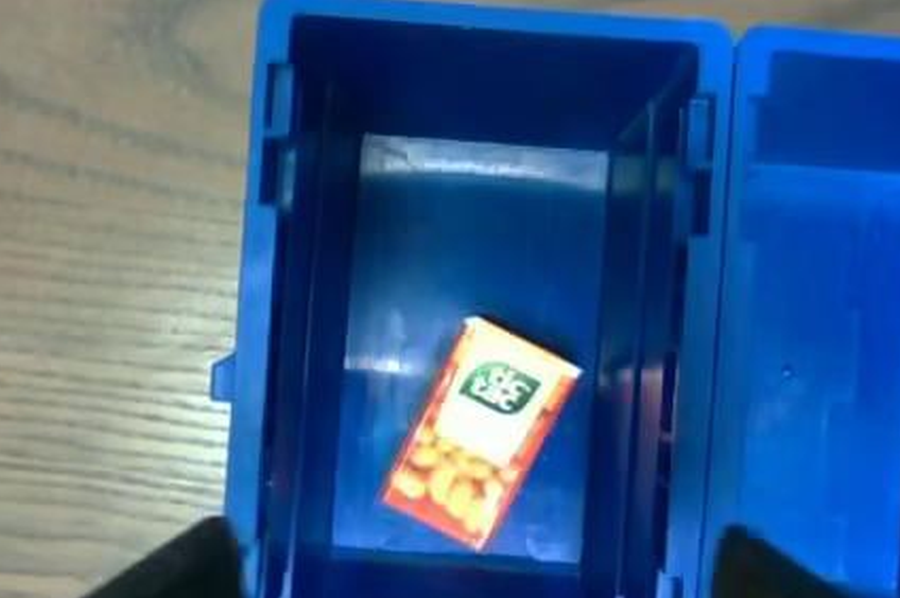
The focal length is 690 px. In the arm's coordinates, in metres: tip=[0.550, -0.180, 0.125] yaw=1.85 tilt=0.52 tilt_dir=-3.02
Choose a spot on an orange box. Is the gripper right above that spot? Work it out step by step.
Orange box: at (506, 382)
Going straight down, the gripper lands at: (452, 454)
Gap right in the image: about 0.014 m
Gap up in the image: about 0.020 m
Image right, in the arm's axes = (cos(yaw), sin(yaw)) = (cos(1.85), sin(1.85)) = (-0.276, 0.961)
Image up, in the arm's axes = (-sin(yaw), cos(yaw)) = (-0.961, -0.276)
Move = gap right * image right + gap up * image up = 0.014 * (-0.276, 0.961) + 0.020 * (-0.961, -0.276) = (-0.023, 0.008) m
Goal = tip + move = (0.550, -0.180) + (-0.023, 0.008) = (0.527, -0.172) m
Distance to move = sqrt((-0.023)^2 + 0.008^2) = 0.024 m
Lined up (within 0.02 m)? 0.024 >= 0.02, so no
